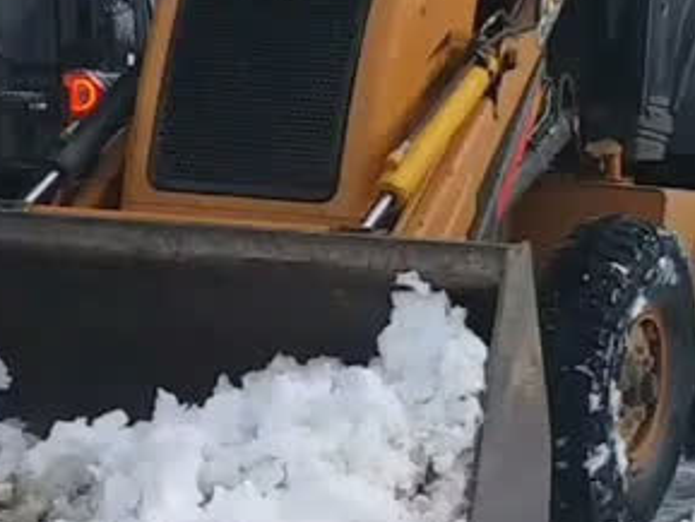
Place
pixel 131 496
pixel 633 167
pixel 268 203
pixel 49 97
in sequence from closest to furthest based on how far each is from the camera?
pixel 131 496 → pixel 268 203 → pixel 633 167 → pixel 49 97

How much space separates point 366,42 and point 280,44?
0.24 meters

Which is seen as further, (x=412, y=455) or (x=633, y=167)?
(x=633, y=167)

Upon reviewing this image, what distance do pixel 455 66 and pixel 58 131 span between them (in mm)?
2729

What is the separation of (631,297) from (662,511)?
95cm

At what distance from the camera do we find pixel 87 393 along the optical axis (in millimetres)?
4701

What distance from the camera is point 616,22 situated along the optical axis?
5974 mm

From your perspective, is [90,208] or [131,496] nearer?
[131,496]

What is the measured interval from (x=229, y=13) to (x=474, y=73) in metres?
0.66

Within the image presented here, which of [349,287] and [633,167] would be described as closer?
[349,287]

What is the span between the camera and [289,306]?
176 inches

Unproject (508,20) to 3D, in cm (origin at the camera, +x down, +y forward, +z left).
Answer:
(-67, 537, -44)

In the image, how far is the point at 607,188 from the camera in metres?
5.76

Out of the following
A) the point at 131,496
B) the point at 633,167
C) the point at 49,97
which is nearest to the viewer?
the point at 131,496

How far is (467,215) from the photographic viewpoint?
16.3 feet

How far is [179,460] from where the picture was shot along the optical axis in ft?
13.2

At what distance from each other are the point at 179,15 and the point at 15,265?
82cm

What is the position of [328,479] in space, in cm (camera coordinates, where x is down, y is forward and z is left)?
(45, 397, 4)

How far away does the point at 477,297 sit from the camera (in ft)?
14.1

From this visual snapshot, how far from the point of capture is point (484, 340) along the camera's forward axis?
13.9 ft

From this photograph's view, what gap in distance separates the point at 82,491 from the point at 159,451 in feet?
0.88

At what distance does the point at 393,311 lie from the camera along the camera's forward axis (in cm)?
433

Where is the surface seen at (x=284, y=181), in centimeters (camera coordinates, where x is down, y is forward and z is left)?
(-20, 486, 16)
